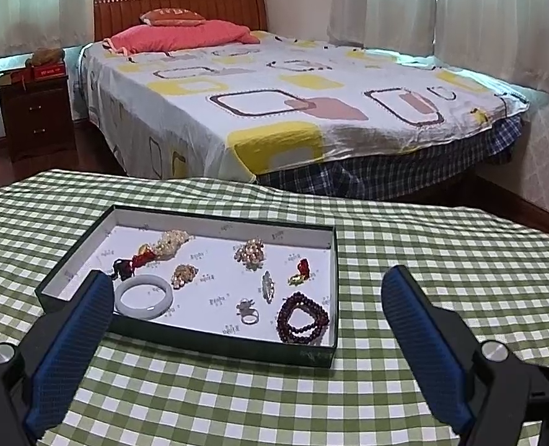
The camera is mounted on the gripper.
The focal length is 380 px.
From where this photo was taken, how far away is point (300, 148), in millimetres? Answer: 773mm
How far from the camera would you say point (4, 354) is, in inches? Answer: 2.6in
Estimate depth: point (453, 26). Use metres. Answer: 1.493m
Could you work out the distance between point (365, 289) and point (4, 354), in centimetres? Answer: 42.7cm
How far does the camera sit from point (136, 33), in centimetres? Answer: 199.4cm
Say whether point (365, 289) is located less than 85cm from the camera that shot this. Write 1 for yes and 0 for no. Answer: 1
